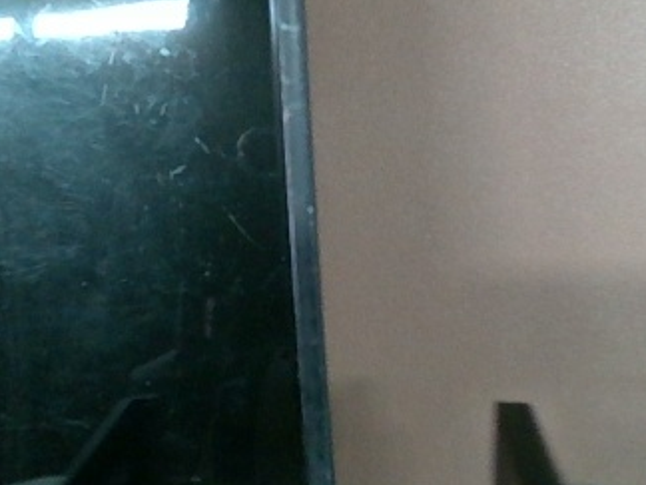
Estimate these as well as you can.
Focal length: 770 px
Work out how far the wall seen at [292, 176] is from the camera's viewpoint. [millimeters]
108 millimeters

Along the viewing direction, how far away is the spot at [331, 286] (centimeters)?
21.4 centimeters

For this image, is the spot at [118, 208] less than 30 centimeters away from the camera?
Yes

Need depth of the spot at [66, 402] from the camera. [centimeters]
21.6 centimeters

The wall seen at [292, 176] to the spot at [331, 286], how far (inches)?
4.3 inches

